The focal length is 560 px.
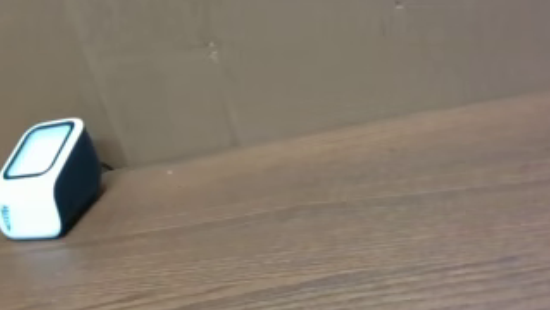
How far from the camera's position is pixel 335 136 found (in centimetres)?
61.8

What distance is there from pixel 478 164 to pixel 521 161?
0.103 ft

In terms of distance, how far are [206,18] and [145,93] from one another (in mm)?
117

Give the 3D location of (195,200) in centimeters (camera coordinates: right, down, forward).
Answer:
(-8.1, 4.6, 56.1)

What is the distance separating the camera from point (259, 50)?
1.996ft

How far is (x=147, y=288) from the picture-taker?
0.44 meters

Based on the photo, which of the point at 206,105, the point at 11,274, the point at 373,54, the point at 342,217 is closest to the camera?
the point at 342,217

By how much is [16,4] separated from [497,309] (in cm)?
57.0

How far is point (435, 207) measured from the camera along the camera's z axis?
0.46 m

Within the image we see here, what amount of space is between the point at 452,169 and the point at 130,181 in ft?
1.16

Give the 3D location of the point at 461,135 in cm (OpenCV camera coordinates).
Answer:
(16.9, -1.8, 55.4)

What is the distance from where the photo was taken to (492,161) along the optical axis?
0.50 meters

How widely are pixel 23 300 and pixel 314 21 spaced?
392mm

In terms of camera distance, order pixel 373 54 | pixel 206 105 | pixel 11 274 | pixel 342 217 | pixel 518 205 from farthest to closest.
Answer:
pixel 206 105
pixel 373 54
pixel 11 274
pixel 342 217
pixel 518 205

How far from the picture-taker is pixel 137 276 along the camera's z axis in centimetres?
46.2

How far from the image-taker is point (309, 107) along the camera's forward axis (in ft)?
2.07

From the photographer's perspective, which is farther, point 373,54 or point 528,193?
point 373,54

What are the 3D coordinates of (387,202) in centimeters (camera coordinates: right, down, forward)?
(9.0, 3.9, 47.9)

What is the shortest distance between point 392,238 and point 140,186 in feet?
1.01

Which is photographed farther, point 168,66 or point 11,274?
point 168,66

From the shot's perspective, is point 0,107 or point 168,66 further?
point 0,107

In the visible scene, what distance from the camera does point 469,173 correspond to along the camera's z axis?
0.49 m

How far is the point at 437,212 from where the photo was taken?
44.8 centimetres
